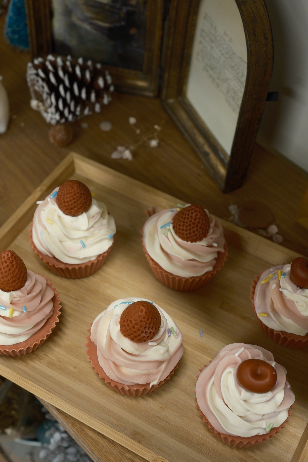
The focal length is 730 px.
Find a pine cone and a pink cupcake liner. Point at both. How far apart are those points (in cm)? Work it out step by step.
Pine cone: pixel (67, 88), depth ~ 67.9 cm
Pink cupcake liner: pixel (240, 439), depth ~ 51.8 cm
Difference in the image plane ~ 31.3 cm
Depth difference = 67.9 - 51.8 = 16.1 cm
Total distance = sqrt(difference in the image plane**2 + depth difference**2) = sqrt(31.3**2 + 16.1**2) = 35.2 cm
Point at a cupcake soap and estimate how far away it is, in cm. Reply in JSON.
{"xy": [243, 395], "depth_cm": 51.0}
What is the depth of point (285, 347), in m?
0.579
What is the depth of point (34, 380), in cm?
54.3
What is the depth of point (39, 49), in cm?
71.9
